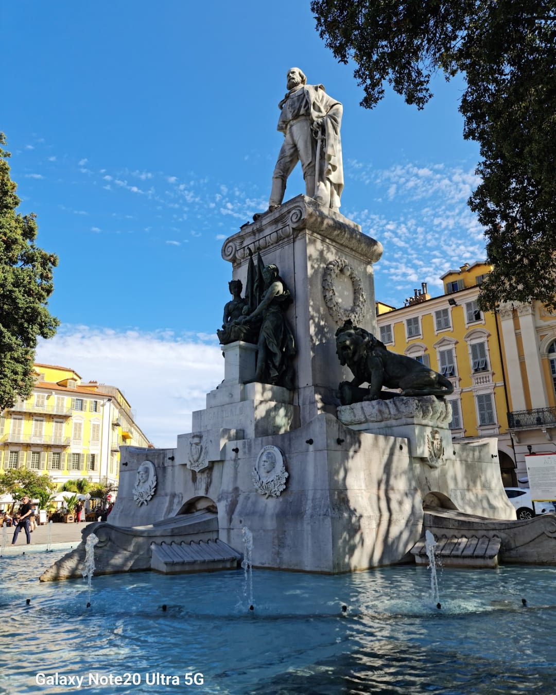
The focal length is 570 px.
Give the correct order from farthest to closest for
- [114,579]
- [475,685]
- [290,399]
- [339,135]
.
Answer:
[339,135]
[290,399]
[114,579]
[475,685]

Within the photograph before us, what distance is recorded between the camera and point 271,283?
10477mm

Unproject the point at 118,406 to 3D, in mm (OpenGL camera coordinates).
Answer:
(-19297, -7116, -69188)

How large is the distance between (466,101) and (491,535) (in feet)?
26.2

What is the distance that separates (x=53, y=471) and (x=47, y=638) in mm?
55059

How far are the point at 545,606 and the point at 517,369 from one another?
32.3 metres

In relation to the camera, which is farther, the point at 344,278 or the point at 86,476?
the point at 86,476

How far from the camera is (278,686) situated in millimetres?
3080

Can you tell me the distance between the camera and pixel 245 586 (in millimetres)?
6199

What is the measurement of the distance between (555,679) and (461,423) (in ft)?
117

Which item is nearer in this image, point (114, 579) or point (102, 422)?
point (114, 579)

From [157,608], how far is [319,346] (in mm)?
6043

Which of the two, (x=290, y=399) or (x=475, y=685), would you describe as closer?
(x=475, y=685)

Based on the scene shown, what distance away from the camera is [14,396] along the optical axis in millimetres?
20281

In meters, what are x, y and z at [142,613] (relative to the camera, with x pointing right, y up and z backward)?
(-1.15, -2.26, -4.87)

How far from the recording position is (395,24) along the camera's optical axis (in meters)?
9.57

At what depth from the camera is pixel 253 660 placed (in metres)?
3.52

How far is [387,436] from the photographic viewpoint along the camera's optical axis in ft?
26.9

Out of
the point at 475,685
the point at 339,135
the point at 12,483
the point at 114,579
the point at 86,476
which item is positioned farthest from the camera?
the point at 86,476

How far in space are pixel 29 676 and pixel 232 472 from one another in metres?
5.45

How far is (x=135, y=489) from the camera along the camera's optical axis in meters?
10.6

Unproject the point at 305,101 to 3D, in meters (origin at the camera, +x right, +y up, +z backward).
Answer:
(0.59, 5.39, -12.53)

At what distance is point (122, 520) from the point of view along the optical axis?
34.9 ft
